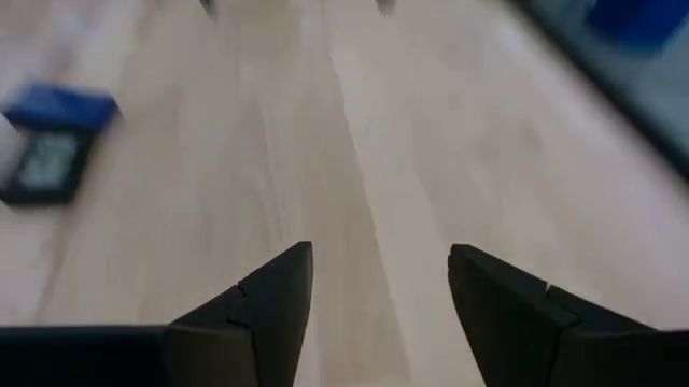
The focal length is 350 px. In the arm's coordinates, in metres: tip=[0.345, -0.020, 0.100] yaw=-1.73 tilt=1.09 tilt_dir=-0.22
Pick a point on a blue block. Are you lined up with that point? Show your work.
Blue block: at (59, 108)
Spot straight below the gripper: (343, 358)
Offset right in the image ~ -0.210 m
Offset up in the image ~ 0.151 m
Image right, in the arm's axes = (cos(yaw), sin(yaw)) = (cos(-1.73), sin(-1.73)) = (-0.159, -0.987)
Image up, in the arm's axes = (-sin(yaw), cos(yaw)) = (0.987, -0.159)
Move = offset right * image right + offset up * image up = -0.210 * (-0.159, -0.987) + 0.151 * (0.987, -0.159) = (0.182, 0.183) m
Goal = tip + move = (0.345, -0.020) + (0.182, 0.183) = (0.527, 0.163) m
Length of the move = sqrt(0.182**2 + 0.183**2) = 0.258 m
Lined up (within 0.02 m)? 0.258 >= 0.02, so no
